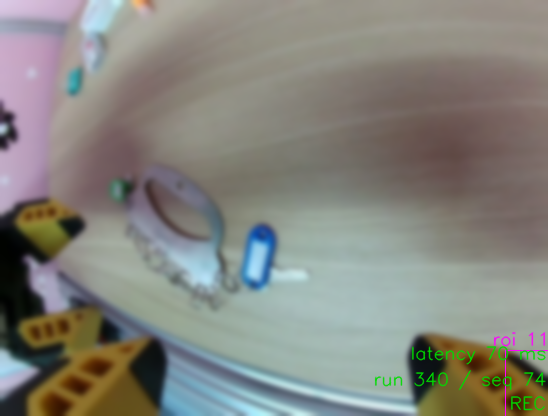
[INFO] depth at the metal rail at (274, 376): 22 centimetres
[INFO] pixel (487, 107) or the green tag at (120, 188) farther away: the green tag at (120, 188)
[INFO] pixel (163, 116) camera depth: 24 centimetres
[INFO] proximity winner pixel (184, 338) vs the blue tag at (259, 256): the blue tag at (259, 256)
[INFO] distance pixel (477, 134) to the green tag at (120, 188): 34 centimetres
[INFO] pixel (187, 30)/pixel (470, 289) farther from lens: pixel (187, 30)
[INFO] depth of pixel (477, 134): 12 centimetres
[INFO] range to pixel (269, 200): 20 centimetres
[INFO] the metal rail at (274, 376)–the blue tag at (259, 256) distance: 11 centimetres
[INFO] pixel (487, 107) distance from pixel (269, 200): 15 centimetres
